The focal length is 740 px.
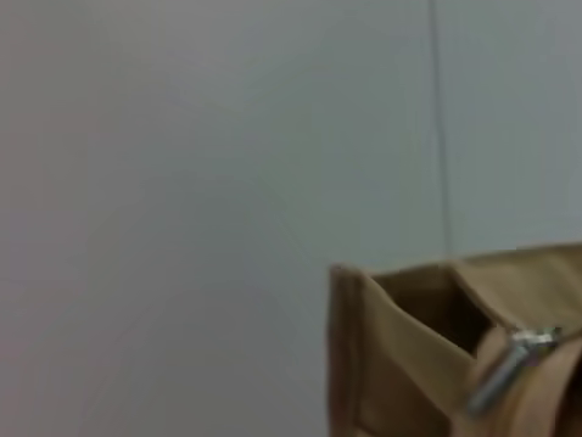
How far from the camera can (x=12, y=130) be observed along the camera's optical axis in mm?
435

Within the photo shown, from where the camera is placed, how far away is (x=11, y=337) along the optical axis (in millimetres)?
431

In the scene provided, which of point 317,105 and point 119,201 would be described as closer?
point 119,201

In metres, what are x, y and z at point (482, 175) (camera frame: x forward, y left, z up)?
(0.670, -0.174, 0.039)

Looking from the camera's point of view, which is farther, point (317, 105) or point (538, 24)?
point (538, 24)

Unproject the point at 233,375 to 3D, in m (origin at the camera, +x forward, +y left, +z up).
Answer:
(0.511, 0.039, -0.107)

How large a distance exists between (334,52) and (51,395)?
1.035ft

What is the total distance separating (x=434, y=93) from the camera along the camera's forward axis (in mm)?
635

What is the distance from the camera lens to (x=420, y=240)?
62.1 centimetres

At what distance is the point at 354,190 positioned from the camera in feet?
1.900

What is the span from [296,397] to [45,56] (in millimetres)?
287

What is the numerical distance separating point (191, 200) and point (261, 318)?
3.87 inches

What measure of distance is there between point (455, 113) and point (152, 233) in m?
0.308

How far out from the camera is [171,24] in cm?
49.2

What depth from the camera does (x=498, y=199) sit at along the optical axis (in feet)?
2.238

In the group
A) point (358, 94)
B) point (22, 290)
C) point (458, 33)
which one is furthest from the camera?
point (458, 33)

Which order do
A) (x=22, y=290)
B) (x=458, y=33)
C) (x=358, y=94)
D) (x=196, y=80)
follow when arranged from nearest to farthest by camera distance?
(x=22, y=290)
(x=196, y=80)
(x=358, y=94)
(x=458, y=33)

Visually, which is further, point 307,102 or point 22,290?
point 307,102

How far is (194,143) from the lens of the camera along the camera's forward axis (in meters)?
0.499

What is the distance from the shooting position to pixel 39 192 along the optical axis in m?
0.442

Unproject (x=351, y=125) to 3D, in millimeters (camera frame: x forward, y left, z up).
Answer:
(579, -47, 73)

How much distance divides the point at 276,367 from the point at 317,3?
274 mm

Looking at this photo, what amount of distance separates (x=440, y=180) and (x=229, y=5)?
239 mm
